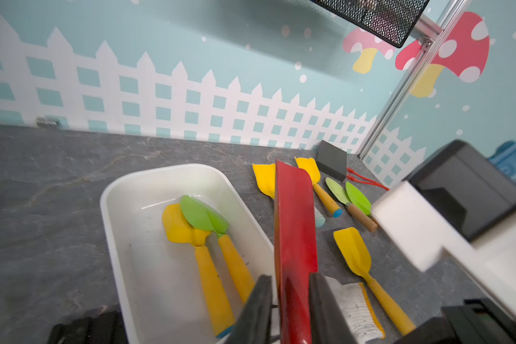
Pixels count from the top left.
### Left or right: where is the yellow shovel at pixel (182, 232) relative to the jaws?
The yellow shovel at pixel (182, 232) lies to the gripper's left.

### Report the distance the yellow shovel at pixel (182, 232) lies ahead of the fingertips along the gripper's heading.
The axial distance from the jaws to the yellow shovel at pixel (182, 232) is 0.156 m.

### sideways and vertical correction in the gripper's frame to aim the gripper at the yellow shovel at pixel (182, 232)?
The alignment correction needed for the yellow shovel at pixel (182, 232) in the gripper's frame is 0.150 m to the left and 0.112 m down.

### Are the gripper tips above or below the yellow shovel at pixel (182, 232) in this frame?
In the frame, the gripper tips are below the yellow shovel at pixel (182, 232).

